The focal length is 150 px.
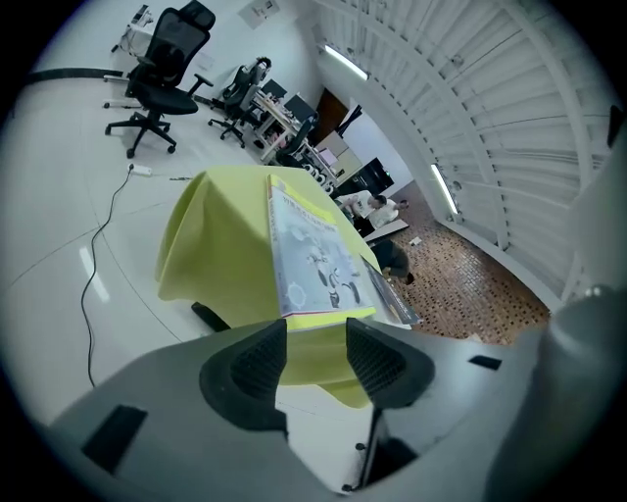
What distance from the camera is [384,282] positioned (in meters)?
0.397

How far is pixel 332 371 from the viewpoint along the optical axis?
12.85 inches

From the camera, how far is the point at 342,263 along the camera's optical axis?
10.67 inches

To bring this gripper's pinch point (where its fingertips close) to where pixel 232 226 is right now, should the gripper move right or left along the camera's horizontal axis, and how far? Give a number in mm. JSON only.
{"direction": "left", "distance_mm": 115}

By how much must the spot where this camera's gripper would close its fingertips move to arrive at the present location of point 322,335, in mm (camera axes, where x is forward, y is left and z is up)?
(131, -4, -102)

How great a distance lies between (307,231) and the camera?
0.237m

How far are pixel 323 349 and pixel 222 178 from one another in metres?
0.347

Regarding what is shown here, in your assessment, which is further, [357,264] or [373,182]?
[373,182]

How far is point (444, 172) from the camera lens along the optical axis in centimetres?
259.1

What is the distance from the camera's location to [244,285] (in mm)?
223

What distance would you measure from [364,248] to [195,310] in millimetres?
881

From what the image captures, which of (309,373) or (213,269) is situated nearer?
(213,269)

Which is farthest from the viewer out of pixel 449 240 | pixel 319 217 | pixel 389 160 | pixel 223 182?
pixel 389 160

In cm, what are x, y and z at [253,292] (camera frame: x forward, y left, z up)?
(22.6, 10.3, -7.2)

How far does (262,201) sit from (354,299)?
21.4 centimetres

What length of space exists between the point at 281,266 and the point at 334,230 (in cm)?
21.6

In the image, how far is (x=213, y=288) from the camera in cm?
25.1

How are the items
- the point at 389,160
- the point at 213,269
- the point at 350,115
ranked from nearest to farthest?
the point at 213,269, the point at 350,115, the point at 389,160

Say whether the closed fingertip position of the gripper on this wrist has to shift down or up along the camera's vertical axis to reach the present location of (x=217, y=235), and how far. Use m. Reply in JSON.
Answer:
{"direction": "up", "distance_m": 0.072}

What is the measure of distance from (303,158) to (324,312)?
2.103 meters

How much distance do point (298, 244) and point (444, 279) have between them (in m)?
3.314

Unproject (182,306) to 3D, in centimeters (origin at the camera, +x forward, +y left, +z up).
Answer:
(54.2, 64.1, -27.8)

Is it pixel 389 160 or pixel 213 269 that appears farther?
pixel 389 160

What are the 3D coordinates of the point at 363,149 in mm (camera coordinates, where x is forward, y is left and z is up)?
(6464, -2396, 5004)

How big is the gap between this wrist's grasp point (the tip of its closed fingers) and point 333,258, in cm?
15.2

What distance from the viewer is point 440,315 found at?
6.214 feet

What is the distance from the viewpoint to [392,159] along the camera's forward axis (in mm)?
6531
